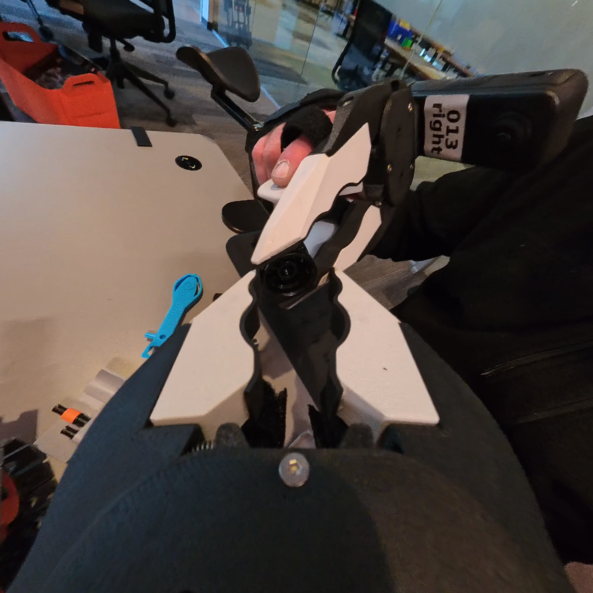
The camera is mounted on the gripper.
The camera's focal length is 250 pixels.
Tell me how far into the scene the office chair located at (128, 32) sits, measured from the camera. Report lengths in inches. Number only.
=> 49.8
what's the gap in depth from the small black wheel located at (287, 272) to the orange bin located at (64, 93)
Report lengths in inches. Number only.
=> 37.8
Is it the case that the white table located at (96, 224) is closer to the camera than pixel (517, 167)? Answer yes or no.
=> no
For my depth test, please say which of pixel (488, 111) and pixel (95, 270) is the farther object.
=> pixel (95, 270)
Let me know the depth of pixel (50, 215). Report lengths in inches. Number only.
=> 9.6
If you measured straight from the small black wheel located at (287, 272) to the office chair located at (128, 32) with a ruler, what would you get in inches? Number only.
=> 76.5
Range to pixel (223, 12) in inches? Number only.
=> 112.2
